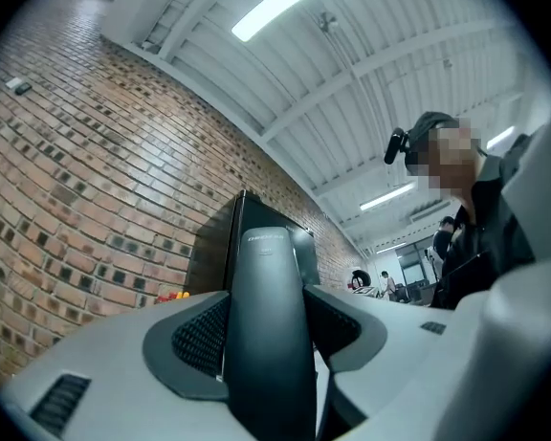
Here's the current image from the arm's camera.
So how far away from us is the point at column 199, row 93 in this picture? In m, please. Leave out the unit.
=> 0.99
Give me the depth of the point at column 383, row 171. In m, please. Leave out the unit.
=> 2.41
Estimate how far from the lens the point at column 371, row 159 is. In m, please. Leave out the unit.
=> 2.21
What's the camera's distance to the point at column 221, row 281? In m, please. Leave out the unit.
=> 0.30
